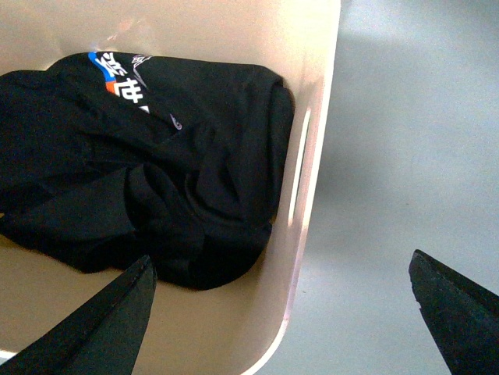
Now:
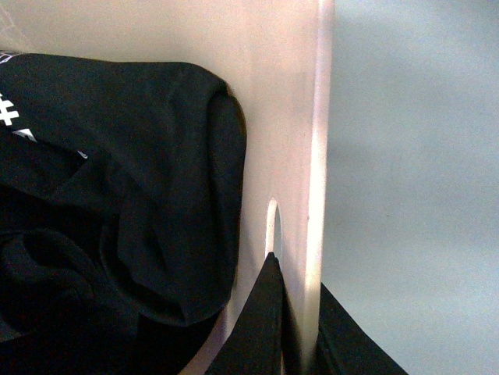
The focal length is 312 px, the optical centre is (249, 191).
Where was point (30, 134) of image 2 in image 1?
[147, 109]
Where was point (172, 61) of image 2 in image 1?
[249, 64]
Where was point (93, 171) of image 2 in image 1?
[186, 134]
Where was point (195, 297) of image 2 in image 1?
[250, 214]
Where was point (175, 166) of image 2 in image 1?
[245, 128]
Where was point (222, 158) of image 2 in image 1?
[277, 124]
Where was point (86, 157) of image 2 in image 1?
[180, 128]
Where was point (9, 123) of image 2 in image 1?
[136, 101]
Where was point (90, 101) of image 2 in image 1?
[195, 85]
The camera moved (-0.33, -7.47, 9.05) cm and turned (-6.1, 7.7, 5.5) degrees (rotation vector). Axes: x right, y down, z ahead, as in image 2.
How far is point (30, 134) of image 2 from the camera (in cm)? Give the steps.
Match in image 1: (147, 109)
Lens distortion: small
Corrected for the turn = (147, 109) rotated by (6.1, -7.7, -5.5) degrees = (84, 80)
Shift in x = 84 − 30 = 54 px
Pixels from centre = 84 − 249 = -165 px
Depth = (focal length × move right − pixels from centre × move ahead) / shift = (312 × (-0.33) − (-165) × 9.05) / 54 = (-102.96 − (-1493.25)) / 54 = 1390.29 / 54 = 25.7 cm
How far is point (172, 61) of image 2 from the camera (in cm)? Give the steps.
Match in image 1: (249, 64)
Lens distortion: small
Corrected for the turn = (249, 64) rotated by (6.1, -7.7, -5.5) degrees = (191, 24)
Shift in y = 24 − 61 = -37 px
Pixels from centre = 24 − 191 = -167 px
Depth = (focal length × move down − pixels from centre × move ahead) / shift = (312 × (-7.47) − (-167) × 9.05) / (-37) = (-2330.64 − (-1511.35)) / (-37) = -819.29 / (-37) = 22.1 cm
